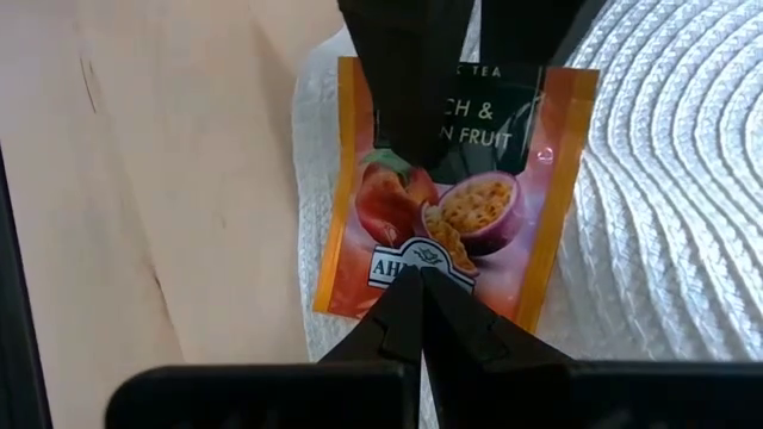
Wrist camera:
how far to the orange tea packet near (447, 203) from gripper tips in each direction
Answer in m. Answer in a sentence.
0.01 m to the right, 0.02 m up and 0.01 m forward to get there.
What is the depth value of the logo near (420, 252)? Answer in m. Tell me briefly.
Close to 0.11 m.
